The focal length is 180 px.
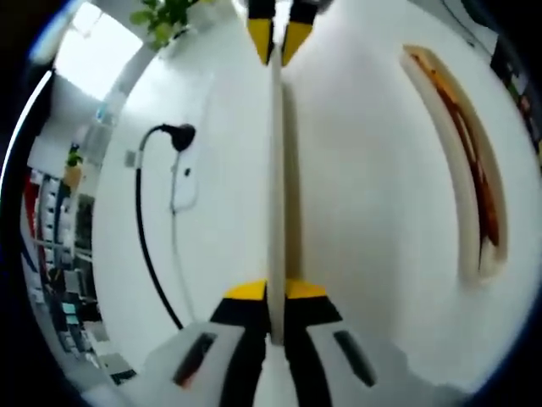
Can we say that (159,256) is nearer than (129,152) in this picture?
No

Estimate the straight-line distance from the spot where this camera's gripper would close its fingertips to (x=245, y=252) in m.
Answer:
0.028

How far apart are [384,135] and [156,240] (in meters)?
0.269

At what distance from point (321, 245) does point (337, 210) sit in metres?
0.027

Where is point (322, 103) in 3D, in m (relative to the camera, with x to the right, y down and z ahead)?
(0.042, -0.090, 0.142)

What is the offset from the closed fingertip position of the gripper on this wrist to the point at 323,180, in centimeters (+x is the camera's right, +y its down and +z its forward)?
(3.8, -6.6, 0.4)

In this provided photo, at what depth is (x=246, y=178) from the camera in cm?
15.2

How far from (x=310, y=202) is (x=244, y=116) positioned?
0.115 metres

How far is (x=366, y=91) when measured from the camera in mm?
129

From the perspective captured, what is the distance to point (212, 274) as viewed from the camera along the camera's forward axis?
14.5cm

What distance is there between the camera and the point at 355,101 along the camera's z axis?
131 mm

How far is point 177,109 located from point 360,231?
0.304 meters

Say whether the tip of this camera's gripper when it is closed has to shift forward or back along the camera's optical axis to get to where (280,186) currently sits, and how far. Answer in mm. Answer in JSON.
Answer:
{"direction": "back", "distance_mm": 38}

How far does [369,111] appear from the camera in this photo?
0.125 m

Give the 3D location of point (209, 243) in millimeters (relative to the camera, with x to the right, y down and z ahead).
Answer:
(-62, 39, 152)

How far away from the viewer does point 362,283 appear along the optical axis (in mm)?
103

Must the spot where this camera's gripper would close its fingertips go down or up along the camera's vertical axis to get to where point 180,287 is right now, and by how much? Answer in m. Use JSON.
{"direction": "down", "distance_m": 0.044}

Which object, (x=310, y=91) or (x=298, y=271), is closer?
(x=298, y=271)

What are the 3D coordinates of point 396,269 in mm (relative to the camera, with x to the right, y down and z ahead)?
(84, 47, 96)

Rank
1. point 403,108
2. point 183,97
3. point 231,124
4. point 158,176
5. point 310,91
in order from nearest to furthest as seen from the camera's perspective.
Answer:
1. point 403,108
2. point 310,91
3. point 231,124
4. point 158,176
5. point 183,97

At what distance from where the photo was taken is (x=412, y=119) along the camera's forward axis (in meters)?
0.109

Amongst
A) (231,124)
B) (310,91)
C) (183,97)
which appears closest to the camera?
(310,91)

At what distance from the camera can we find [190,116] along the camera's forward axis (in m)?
0.208

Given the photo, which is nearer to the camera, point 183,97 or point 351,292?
point 351,292

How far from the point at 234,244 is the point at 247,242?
0.044 feet

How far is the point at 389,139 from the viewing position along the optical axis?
11.5cm
